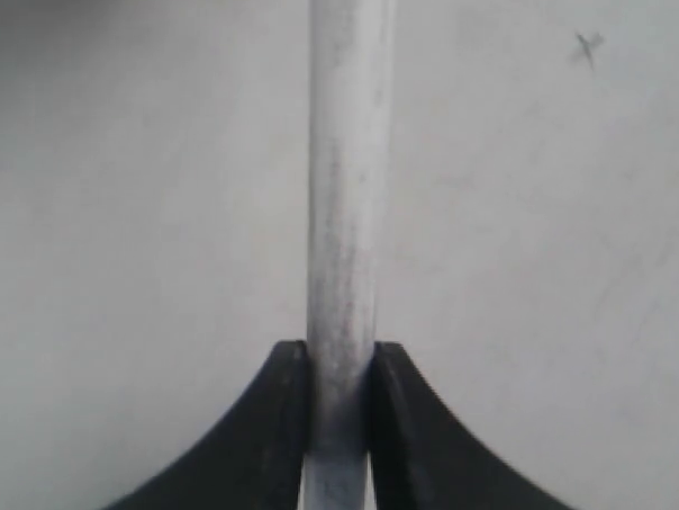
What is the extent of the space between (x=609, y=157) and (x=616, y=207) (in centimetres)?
1.6

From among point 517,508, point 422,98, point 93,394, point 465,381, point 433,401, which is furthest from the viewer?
point 93,394

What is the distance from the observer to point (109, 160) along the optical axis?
187 mm

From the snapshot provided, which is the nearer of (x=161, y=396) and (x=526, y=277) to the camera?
(x=526, y=277)

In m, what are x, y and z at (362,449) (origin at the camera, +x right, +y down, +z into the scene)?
(0.004, 0.037, 0.108)

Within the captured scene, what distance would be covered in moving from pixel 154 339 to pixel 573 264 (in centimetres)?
14.7

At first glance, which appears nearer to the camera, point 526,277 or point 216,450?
point 216,450

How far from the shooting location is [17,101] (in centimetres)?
18.6

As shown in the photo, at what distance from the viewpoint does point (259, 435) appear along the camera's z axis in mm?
80

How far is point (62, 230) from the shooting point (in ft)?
0.649

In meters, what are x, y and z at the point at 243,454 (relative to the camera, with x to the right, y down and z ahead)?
(-0.013, 0.027, 0.075)

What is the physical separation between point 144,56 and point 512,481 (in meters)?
0.162

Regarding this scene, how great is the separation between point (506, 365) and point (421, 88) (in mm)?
95

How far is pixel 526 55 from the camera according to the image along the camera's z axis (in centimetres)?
15.9

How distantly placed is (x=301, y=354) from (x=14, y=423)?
17.6cm

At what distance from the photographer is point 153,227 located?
192 millimetres

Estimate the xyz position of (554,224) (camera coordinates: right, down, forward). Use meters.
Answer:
(0.067, -0.009, 0.173)

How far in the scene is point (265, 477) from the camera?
6.9cm

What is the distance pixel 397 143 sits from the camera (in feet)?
0.566

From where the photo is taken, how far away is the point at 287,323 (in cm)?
19.5

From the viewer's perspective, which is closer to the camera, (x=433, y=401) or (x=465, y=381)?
(x=433, y=401)

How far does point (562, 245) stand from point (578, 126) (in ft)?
0.120

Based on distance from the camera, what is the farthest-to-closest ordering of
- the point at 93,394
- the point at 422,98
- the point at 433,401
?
the point at 93,394, the point at 422,98, the point at 433,401
